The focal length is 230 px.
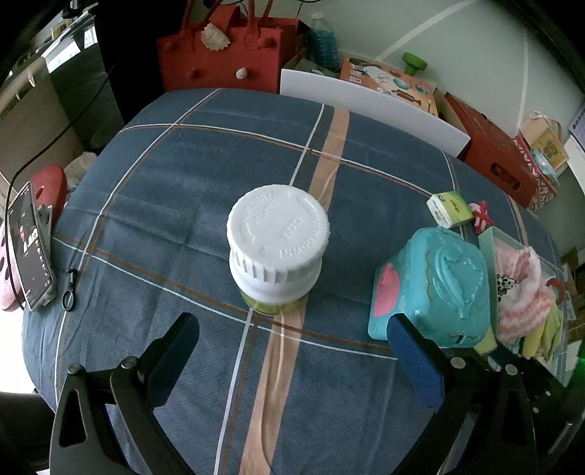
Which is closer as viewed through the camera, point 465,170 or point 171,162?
point 171,162

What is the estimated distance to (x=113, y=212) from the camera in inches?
7.62

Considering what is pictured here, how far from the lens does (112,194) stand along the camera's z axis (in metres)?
0.202

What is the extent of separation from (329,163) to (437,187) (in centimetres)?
16.7

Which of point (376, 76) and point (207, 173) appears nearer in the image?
point (207, 173)

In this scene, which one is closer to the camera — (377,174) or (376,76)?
(377,174)

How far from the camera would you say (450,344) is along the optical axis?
107mm

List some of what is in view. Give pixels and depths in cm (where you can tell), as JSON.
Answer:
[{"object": "white-capped jar", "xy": [278, 241], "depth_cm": 10.2}, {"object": "red bag", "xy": [223, 51]}, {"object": "phone", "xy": [31, 249]}]

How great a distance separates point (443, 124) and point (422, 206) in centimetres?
24.2

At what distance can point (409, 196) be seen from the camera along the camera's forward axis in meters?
0.251

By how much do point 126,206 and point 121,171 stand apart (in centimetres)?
6.8

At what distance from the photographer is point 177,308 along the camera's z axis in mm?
173

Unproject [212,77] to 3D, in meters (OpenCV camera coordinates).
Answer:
(-0.169, -0.372, 0.350)

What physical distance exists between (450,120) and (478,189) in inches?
9.70

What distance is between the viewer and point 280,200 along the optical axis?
0.112 metres

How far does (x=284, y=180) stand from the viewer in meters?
0.236

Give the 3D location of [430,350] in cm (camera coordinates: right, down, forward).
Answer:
(5.6, 4.0, 7.2)

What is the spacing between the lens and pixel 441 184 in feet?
0.899
